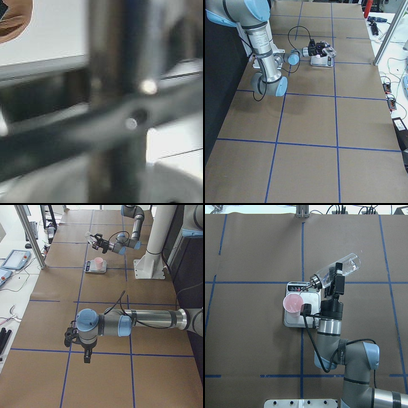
**Find the distance between the point at x=106, y=111 and the camera.**
about 12.5 cm

**Distance of the point at x=103, y=107 from the lens?**
about 12.6 cm

**Next, the distance between the point at x=118, y=77 and the point at x=103, y=107.**
about 0.9 cm

